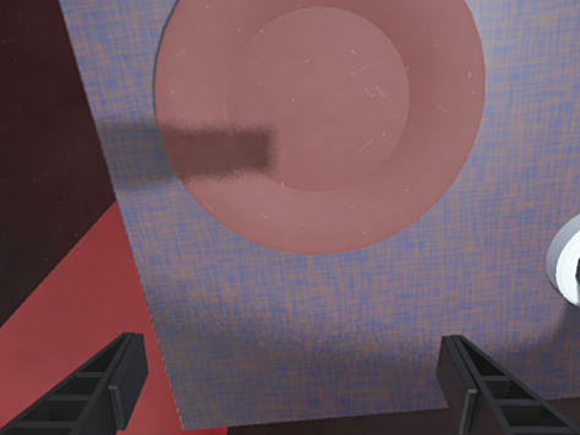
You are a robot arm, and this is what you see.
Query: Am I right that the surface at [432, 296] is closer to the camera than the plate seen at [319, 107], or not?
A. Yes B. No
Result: B
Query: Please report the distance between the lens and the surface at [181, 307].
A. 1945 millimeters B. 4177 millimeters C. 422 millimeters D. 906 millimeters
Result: C
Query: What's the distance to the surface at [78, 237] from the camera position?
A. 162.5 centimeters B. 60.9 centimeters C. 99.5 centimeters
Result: C
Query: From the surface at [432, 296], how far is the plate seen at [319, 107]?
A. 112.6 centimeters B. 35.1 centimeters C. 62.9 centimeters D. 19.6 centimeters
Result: D
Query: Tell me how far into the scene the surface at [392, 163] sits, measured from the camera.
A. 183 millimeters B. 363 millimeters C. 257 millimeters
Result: B
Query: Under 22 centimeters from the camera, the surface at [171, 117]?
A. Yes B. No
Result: B
